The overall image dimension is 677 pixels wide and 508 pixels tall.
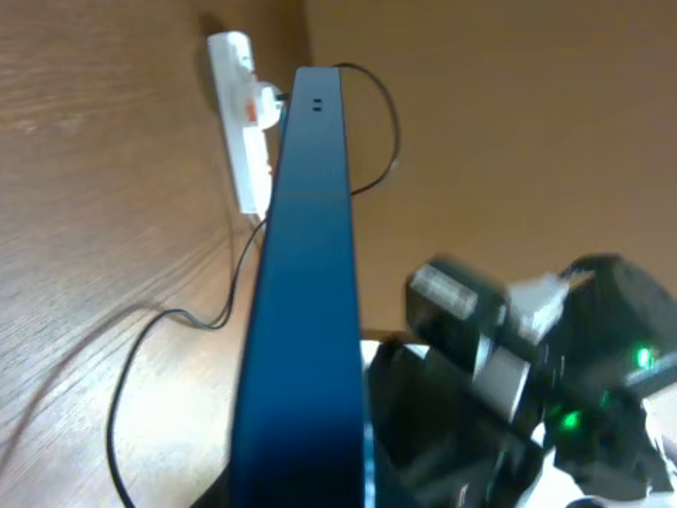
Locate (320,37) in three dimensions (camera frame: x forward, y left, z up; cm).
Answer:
(83.8, 3.3, 39.7)

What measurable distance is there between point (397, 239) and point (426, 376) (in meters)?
0.703

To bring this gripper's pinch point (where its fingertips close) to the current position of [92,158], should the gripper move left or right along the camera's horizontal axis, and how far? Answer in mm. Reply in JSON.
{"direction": "left", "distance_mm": 178}

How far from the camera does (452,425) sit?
0.210m

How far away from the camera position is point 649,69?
741 millimetres

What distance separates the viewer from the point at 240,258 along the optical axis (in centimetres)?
55.3

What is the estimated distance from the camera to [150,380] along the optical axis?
1.270 feet

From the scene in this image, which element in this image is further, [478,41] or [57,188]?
[478,41]

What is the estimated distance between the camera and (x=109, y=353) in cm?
34.1

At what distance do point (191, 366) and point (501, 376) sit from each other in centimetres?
32.0

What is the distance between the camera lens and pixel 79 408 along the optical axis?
0.313 m

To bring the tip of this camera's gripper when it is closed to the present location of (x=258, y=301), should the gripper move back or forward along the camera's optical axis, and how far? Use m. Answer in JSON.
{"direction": "back", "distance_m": 0.023}

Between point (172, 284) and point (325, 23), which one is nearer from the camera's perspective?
point (172, 284)

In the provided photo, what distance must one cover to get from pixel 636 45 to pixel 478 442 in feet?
2.587

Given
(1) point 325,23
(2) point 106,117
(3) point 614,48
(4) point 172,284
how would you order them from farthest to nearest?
(1) point 325,23 → (3) point 614,48 → (4) point 172,284 → (2) point 106,117

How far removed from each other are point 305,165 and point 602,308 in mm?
210

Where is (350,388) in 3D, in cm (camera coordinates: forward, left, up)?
(6.3, -0.2, -1.9)

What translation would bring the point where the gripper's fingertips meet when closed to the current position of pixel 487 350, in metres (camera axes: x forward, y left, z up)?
(0.119, -0.073, -0.011)

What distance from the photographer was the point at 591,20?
73.6cm

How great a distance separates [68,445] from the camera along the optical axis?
303 mm

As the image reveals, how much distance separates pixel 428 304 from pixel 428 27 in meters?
0.712

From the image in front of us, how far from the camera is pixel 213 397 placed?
1.595 feet

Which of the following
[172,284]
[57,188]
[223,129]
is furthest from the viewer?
[223,129]

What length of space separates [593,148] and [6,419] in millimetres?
872

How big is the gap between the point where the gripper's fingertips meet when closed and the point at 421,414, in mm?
139

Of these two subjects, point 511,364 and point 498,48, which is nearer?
point 511,364

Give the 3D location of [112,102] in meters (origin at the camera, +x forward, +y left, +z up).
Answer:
(0.352, 0.178, 0.119)
